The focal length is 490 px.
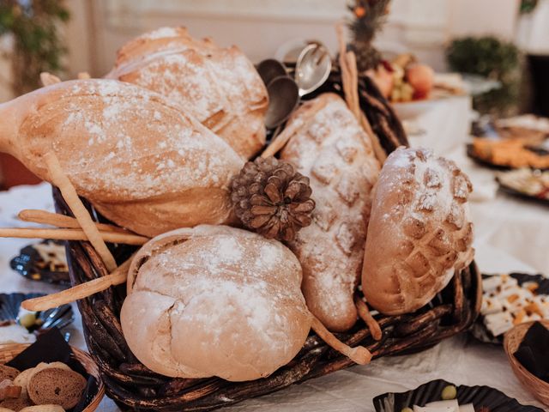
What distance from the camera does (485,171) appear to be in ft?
5.47

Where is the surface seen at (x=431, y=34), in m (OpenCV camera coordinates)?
(1.56, -1.69, 4.80)

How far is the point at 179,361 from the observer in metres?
0.51

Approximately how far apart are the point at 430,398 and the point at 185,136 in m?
0.46

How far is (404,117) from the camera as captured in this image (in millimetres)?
1471

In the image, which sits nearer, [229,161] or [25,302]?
[25,302]

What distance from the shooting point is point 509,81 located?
4.19 m

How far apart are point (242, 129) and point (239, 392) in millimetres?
431

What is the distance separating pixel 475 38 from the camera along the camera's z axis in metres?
4.38

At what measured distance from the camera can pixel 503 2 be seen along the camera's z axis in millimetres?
4727

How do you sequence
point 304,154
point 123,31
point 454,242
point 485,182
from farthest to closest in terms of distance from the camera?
point 123,31 → point 485,182 → point 304,154 → point 454,242

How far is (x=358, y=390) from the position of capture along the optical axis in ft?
2.12

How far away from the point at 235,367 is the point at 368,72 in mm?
1130

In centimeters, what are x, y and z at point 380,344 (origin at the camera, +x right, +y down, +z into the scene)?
(14, 18, 63)

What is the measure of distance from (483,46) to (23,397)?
4412mm

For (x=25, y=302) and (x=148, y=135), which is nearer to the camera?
(x=25, y=302)

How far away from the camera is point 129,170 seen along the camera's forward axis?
2.10 feet

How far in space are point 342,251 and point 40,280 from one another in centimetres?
56

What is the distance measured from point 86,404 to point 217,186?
32cm

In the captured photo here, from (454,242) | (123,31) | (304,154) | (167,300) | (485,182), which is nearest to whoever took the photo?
(167,300)

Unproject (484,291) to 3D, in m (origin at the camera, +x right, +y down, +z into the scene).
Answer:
(0.36, 0.15, 0.83)

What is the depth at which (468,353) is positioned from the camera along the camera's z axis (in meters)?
0.73

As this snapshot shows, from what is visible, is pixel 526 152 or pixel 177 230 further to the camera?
pixel 526 152
